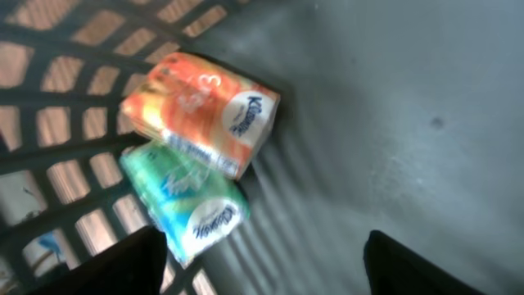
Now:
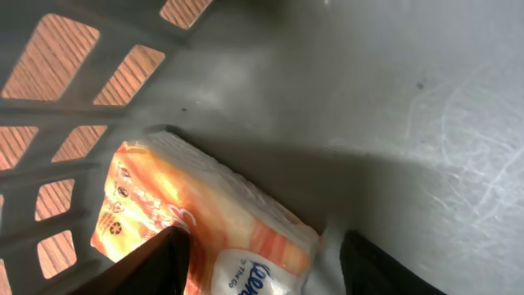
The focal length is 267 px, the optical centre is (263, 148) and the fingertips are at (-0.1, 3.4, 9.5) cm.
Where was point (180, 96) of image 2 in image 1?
[224, 40]
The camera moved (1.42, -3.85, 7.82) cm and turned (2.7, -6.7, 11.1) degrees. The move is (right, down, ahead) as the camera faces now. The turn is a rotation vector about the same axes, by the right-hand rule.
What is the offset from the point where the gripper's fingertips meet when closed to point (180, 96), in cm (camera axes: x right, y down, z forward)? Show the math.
In image 1: (224, 40)
Lens distortion: small
With the camera's turn undone = (224, 40) rotated by (-2.7, 6.7, -11.1) degrees = (238, 62)
Parallax in x = 238 - 180 = 58 px
Pixels from centre = 238 - 263 = -25 px
Depth = (focal length * move right - pixels from centre * move ahead) / parallax = (267 * 1.42 - (-25) * 7.82) / 58 = (379.14 - (-195.5)) / 58 = 574.64 / 58 = 9.9 cm
Right of the camera = (x - centre x) * depth / focal length = (180 - 263) * 9.9 / 267 = -3.1 cm
Down from the camera = (y - centre y) * depth / focal length = (96 - 148) * 9.9 / 267 = -1.9 cm
From the fingertips = (right, down, depth) - fingertips = (-3.1, -1.9, 9.9) - (-0.1, 3.4, 9.5) = (-3.0, -5.3, 0.4) cm
Between the fingers? no
